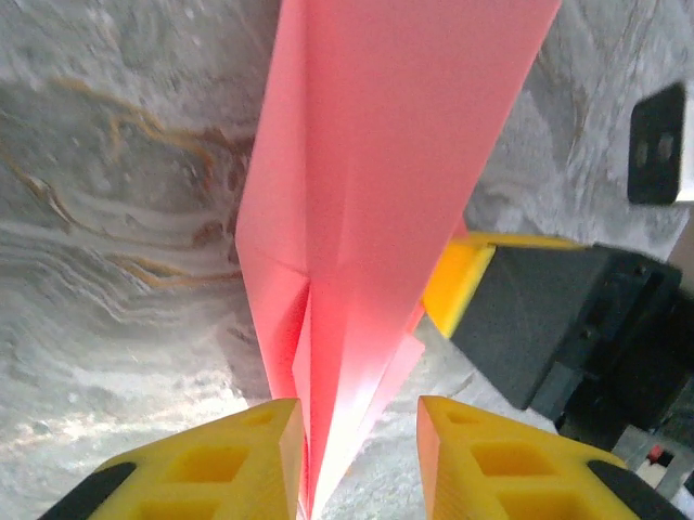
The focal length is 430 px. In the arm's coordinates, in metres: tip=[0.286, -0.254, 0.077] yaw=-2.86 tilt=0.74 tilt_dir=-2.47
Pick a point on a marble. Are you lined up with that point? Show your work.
Marble: at (131, 98)
Going straight down, the gripper lands at: (237, 341)
Offset right in the picture ~ -0.026 m
Offset up in the picture ~ 0.073 m
Picture right, in the arm's axes = (cos(yaw), sin(yaw)) = (cos(-2.86), sin(-2.86)) = (-0.961, -0.278)
Picture up, in the arm's axes = (-sin(yaw), cos(yaw)) = (0.278, -0.961)
Move = offset right * picture right + offset up * picture up = -0.026 * (-0.961, -0.278) + 0.073 * (0.278, -0.961) = (0.045, -0.063) m
Goal = tip + move = (0.286, -0.254) + (0.045, -0.063) = (0.331, -0.317) m
Distance to move = sqrt(0.045**2 + (-0.063)**2) = 0.077 m
Lined up (within 0.02 m)? 0.077 >= 0.02, so no
